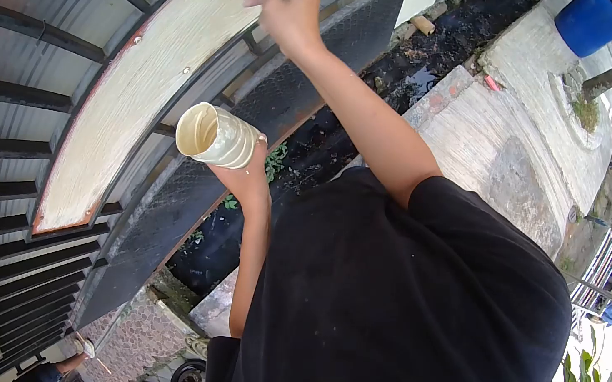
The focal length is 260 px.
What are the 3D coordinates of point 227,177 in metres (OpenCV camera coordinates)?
(-0.132, -0.023, 0.417)

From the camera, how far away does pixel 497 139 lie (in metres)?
1.25

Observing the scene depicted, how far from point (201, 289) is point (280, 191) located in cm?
107.3

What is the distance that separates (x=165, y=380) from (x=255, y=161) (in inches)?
101.44

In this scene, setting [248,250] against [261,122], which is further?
[261,122]

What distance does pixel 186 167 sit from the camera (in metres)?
0.78

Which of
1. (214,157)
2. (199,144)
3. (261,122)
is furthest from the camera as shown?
(261,122)

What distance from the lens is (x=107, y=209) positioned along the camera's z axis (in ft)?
1.81

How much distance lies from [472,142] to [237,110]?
132.7 centimetres

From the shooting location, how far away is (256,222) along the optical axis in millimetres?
411

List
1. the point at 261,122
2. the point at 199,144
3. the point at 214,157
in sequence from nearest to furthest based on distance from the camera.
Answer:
the point at 214,157 < the point at 199,144 < the point at 261,122

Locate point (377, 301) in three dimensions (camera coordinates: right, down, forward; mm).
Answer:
(60, 90, 191)

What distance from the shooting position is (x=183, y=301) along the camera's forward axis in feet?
5.17

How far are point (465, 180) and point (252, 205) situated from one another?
1373 millimetres

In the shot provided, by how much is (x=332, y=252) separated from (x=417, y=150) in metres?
0.17

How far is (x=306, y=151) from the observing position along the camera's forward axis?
172.8 centimetres

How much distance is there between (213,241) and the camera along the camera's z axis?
6.229 ft

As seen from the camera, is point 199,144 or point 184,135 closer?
point 184,135

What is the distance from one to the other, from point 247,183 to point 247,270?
5.69 inches

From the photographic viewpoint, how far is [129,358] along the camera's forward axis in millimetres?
1626

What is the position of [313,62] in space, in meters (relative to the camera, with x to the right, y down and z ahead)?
(0.010, -0.158, 0.286)

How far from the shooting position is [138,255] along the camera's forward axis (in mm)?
990

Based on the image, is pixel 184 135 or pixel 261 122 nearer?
pixel 184 135
